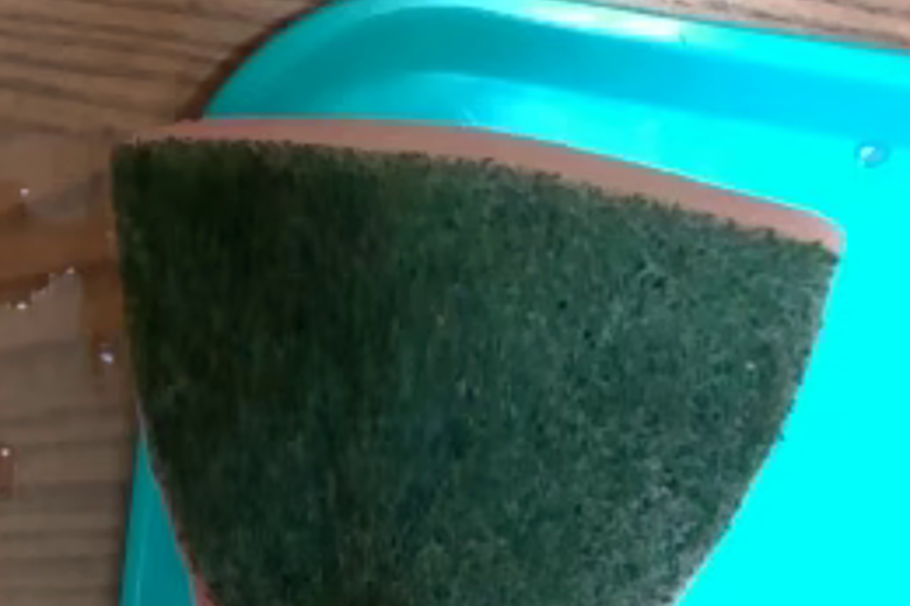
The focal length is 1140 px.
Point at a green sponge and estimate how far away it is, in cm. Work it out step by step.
Position in the image: (474, 348)
Opposite edges: (154, 454), (732, 511)
Size in pixels = sqrt((732 - 154)^2 + (511 - 454)^2) = 581 px
True size: about 4.7 cm
Depth = focal length * true size / size in pixels = 1140 * 4.7 / 581 = 9.2 cm
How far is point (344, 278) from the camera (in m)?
0.09
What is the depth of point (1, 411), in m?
0.22
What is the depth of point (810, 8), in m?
0.20
